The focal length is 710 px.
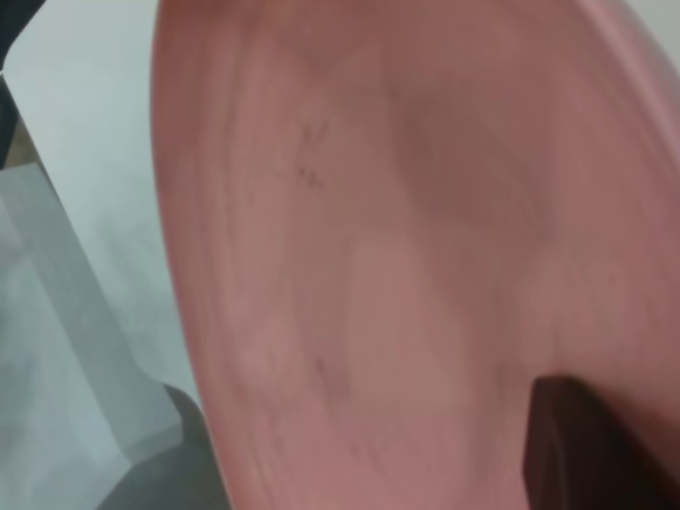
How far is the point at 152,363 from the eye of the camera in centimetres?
42.9

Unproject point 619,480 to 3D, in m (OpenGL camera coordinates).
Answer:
(0.036, -0.029, -0.093)

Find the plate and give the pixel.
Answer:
[430,249]

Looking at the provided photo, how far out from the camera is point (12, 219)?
2.869ft

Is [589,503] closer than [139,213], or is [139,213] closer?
[589,503]

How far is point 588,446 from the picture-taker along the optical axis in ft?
0.33

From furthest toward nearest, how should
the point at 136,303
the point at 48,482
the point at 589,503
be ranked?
the point at 48,482, the point at 136,303, the point at 589,503

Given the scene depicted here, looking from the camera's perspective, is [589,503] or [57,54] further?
[57,54]

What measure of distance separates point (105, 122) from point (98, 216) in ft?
0.23

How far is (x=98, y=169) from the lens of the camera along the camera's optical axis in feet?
1.66

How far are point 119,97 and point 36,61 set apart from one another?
11.8 centimetres

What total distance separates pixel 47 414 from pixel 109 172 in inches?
16.52

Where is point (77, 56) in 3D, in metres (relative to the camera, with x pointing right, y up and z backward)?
(-0.197, 0.150, -0.538)

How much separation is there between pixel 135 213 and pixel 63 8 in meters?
0.20

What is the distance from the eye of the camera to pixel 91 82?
52.6 centimetres

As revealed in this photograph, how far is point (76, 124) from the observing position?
52.8 centimetres

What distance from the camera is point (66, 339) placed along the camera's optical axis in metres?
0.82

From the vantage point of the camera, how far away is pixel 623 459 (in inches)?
3.86
